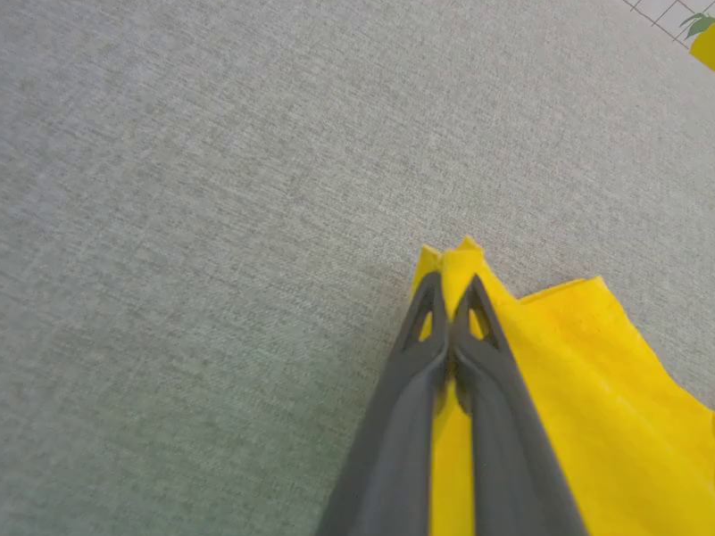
The real-world distance between point (145, 474) and point (25, 362) is approximately 1.6 inches.
By my estimate, point (151, 424) is 4.7 inches from the camera.
Behind point (519, 100), at a greater camera distance, sits point (612, 53), by 1.7 inches.
From where the picture was taken, point (25, 362) is about 4.6 inches away.
The camera depth at point (145, 474) is 4.5 inches.
The range from the camera to point (287, 414) is 4.9 inches.
